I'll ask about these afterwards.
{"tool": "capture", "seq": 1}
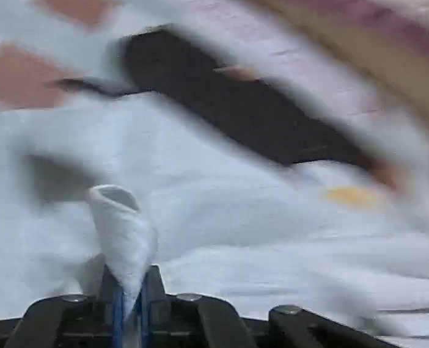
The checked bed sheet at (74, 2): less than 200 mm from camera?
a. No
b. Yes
a.

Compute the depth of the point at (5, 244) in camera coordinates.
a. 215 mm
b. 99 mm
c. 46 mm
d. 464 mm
a.

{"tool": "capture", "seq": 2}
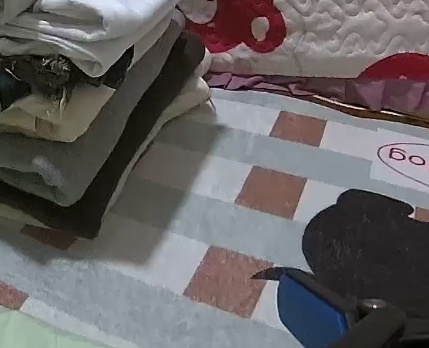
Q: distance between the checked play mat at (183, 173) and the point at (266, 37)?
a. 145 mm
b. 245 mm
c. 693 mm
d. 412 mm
b.

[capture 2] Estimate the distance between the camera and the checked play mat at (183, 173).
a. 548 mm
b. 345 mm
a.

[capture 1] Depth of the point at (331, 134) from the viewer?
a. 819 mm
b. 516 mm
b.

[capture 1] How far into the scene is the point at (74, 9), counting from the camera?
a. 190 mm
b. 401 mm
b.

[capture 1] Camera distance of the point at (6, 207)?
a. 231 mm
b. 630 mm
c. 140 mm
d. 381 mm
a.

